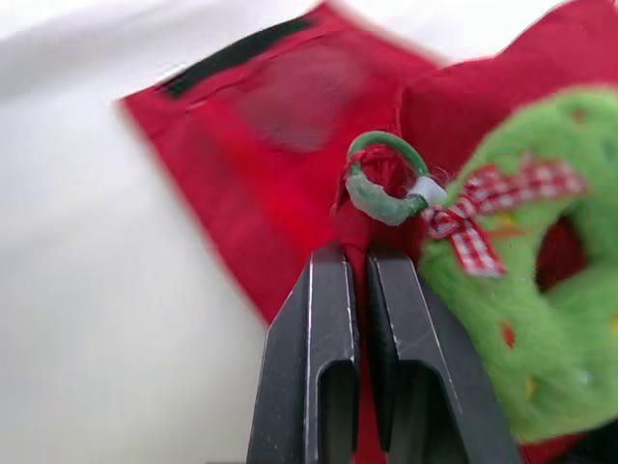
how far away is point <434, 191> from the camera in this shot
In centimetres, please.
8.5cm
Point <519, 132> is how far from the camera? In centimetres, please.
7.9cm
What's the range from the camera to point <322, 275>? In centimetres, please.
7.2cm
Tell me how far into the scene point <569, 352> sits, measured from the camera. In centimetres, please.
6.6cm
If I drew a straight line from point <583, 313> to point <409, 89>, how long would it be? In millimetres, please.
77mm
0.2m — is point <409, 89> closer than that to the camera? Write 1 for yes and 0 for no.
1
